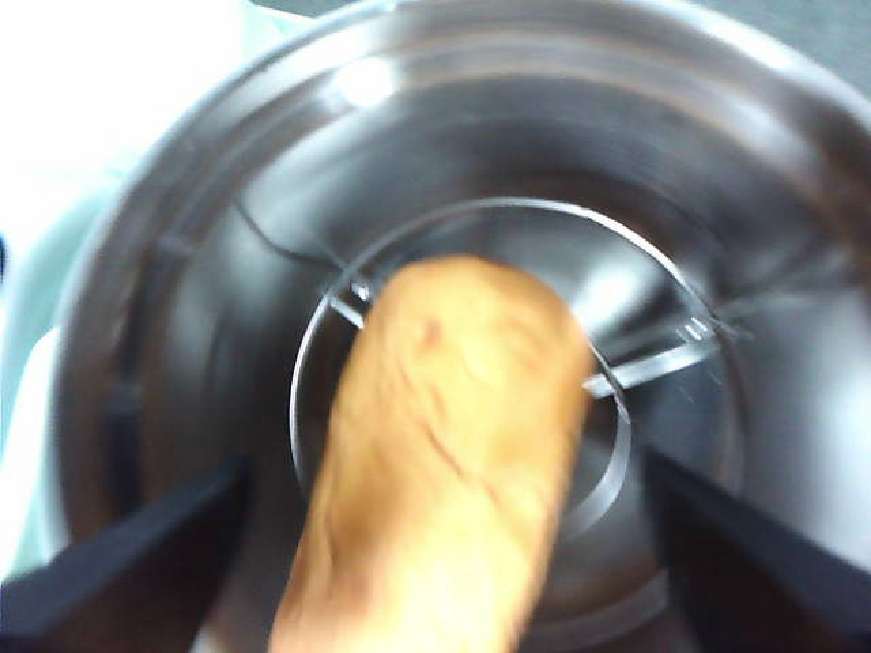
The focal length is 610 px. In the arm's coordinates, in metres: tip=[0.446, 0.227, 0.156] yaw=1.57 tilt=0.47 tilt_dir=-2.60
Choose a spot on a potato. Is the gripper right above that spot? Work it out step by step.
Potato: at (457, 414)
Where the gripper would land: (451, 471)
Offset right in the picture ~ 0.006 m
Offset up in the picture ~ 0.014 m
Picture right, in the arm's axes = (cos(yaw), sin(yaw)) = (cos(1.57), sin(1.57)) = (0.001, 1.000)
Picture up, in the arm's axes = (-sin(yaw), cos(yaw)) = (-1.000, 0.001)
Move = offset right * picture right + offset up * picture up = 0.006 * (0.001, 1.000) + 0.014 * (-1.000, 0.001) = (-0.014, 0.006) m
Goal = tip + move = (0.446, 0.227) + (-0.014, 0.006) = (0.432, 0.233) m
Length of the move = sqrt((-0.014)**2 + 0.006**2) = 0.015 m
Lined up (within 0.02 m)? 0.015 < 0.02, so yes
